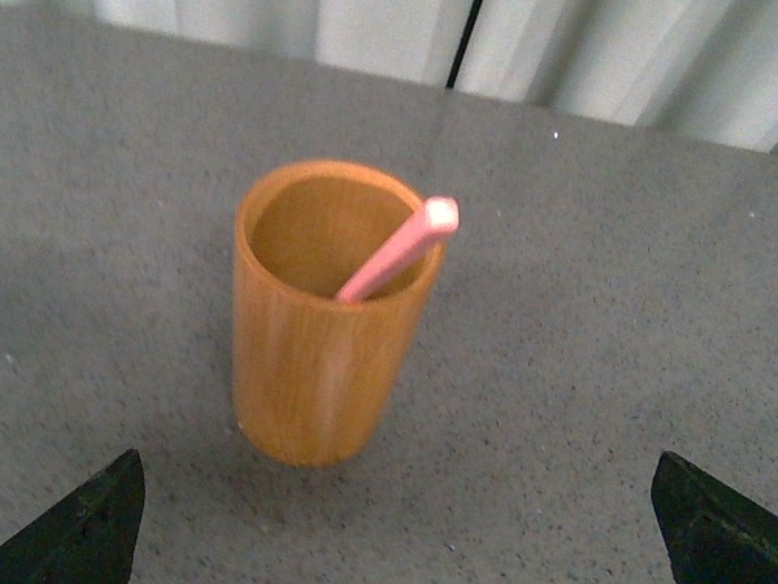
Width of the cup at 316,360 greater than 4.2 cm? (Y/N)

Y.

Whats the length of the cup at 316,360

About 14.2 cm.

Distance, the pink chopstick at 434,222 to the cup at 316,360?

About 10.2 cm.

